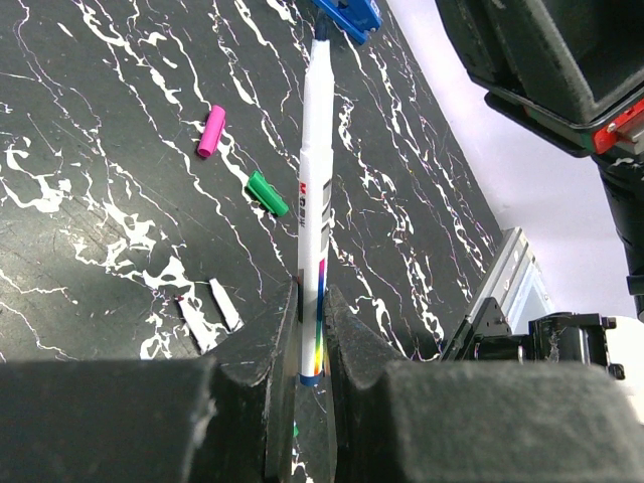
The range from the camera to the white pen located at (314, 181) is 117 millimeters.
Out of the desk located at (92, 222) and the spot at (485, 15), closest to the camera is the spot at (485, 15).
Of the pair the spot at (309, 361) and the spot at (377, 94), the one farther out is the spot at (377, 94).
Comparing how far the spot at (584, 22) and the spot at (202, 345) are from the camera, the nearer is the spot at (584, 22).
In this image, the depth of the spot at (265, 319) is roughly 101 millimeters.
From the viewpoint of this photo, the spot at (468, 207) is 575 millimeters away.
